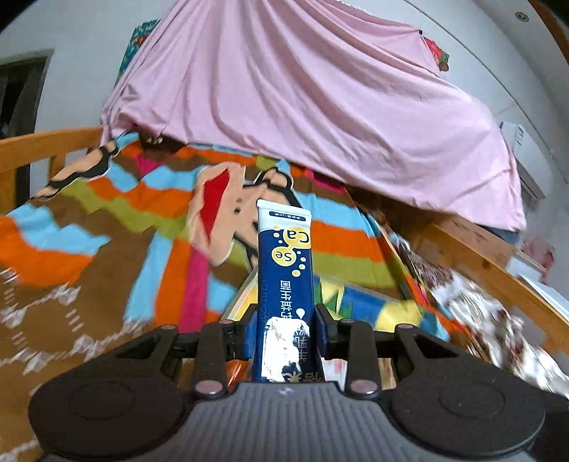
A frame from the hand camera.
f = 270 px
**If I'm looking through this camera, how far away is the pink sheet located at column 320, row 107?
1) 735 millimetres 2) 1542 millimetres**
1) 735 millimetres

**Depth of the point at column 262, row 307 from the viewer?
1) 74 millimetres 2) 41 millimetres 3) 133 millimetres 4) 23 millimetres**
3) 133 millimetres

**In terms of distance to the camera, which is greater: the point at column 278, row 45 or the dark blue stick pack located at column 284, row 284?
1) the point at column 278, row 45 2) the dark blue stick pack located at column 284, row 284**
1) the point at column 278, row 45

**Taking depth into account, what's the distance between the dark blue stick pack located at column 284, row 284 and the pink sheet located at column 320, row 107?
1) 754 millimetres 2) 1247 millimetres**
1) 754 millimetres

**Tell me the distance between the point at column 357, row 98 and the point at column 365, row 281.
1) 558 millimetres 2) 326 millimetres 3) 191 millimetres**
1) 558 millimetres

